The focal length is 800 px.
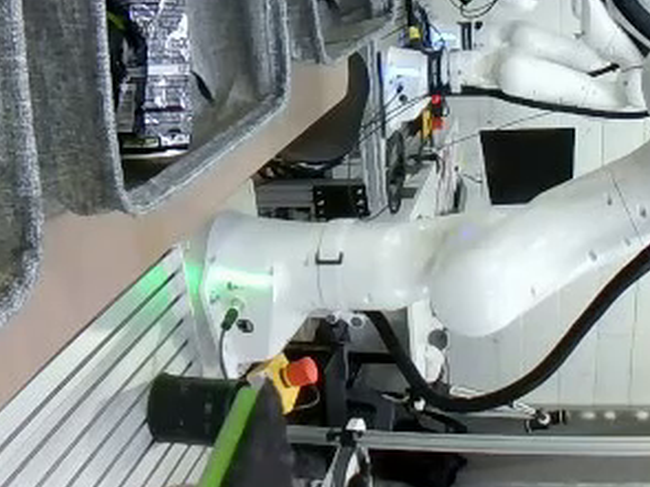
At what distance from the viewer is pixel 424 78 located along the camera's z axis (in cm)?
201.1

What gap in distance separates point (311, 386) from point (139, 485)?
355 mm

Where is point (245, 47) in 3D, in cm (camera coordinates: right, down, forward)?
(-6.7, -15.6, 63.2)

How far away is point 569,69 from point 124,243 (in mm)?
1573

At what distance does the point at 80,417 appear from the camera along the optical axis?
73.5 cm

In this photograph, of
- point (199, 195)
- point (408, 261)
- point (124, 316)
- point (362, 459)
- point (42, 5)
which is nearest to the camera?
point (42, 5)

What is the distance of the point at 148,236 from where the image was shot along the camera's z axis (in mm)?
587

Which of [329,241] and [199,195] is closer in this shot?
[199,195]

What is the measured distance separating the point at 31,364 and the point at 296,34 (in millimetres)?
395

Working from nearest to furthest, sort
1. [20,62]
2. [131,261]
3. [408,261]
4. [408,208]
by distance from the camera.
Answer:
1. [20,62]
2. [131,261]
3. [408,261]
4. [408,208]

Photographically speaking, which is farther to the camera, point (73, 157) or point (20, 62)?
point (73, 157)

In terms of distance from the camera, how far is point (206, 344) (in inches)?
39.07

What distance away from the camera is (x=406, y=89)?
6.642 ft

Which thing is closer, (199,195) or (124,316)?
(199,195)

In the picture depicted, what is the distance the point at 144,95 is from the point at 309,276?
1.642 ft

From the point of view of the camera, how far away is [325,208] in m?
2.149

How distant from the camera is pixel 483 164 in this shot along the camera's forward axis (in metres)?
2.662

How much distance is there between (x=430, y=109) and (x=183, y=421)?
158.9 cm

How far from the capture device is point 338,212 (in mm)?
2130

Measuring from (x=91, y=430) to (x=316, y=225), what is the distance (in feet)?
1.263

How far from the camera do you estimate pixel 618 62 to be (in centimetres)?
194.2

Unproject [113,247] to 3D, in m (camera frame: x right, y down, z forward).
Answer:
(-0.147, 0.004, 0.541)

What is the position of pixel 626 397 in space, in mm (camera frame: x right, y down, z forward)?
(1544, 823, 3901)
